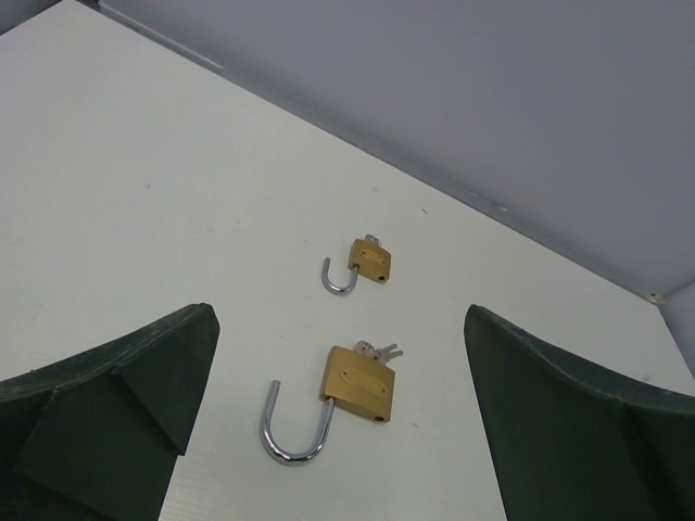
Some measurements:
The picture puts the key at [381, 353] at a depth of 43.0 cm.
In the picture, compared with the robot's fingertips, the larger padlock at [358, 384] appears lower.
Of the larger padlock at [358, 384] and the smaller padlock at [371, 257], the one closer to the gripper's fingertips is the larger padlock.
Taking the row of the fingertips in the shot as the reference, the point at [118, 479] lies below it.
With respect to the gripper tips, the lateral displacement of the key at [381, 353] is 3.3 cm to the right.
